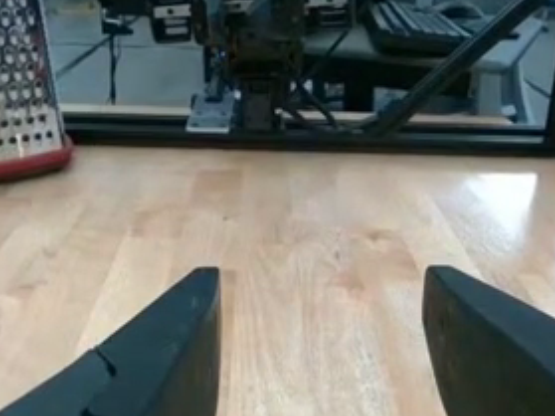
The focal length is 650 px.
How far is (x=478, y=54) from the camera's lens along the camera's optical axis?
28.03 inches

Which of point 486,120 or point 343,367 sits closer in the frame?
point 343,367

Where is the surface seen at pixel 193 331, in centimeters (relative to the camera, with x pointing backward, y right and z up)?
(-8.2, -1.1, -1.5)

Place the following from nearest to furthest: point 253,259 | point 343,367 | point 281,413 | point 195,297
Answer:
point 195,297
point 281,413
point 343,367
point 253,259

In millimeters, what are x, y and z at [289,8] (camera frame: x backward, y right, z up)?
(-537, 10, 168)

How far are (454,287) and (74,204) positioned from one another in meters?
0.534

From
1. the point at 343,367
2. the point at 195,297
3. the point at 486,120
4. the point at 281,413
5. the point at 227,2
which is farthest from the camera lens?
the point at 486,120

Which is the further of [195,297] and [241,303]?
[241,303]

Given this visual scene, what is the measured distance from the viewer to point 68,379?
0.224ft

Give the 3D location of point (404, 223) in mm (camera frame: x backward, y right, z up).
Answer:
(-577, 112, -14)

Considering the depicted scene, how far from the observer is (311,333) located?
1.374 feet

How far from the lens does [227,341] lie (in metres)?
0.406

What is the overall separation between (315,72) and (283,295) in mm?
620

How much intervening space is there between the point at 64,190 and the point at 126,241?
13.0 centimetres

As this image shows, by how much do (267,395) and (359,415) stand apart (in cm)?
5.1

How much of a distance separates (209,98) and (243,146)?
12.1cm

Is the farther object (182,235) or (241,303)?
(182,235)

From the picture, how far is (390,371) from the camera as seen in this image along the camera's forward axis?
386 millimetres

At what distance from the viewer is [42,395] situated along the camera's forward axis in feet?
0.213

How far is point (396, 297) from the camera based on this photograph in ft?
1.515

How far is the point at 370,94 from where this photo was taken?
1.019 metres

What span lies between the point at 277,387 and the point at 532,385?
12.10 inches

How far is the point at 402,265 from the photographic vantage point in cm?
50.6
